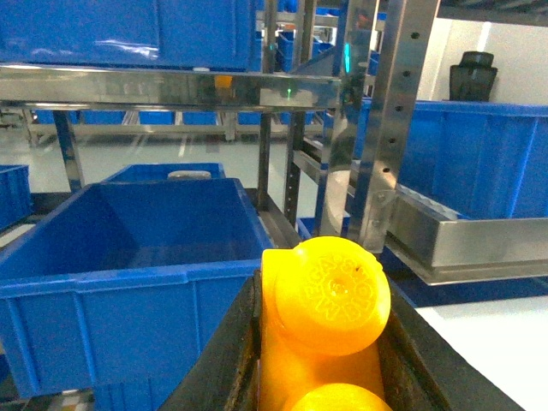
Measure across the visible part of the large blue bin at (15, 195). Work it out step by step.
True size ≈ 18.1 cm
Edge pixels: (15, 165), (15, 221)
Size in pixels = 221 − 165 = 56 px
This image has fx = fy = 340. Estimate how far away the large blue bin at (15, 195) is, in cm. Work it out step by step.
Depth = focal length × true size / size in pixels = 340 × 18.1 / 56 = 109.9 cm
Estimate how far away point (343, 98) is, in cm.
48.0
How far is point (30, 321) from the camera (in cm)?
38.2
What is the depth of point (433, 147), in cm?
65.5
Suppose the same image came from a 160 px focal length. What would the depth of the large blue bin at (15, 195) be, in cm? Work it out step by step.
Depth = focal length × true size / size in pixels = 160 × 18.1 / 56 = 51.7 cm
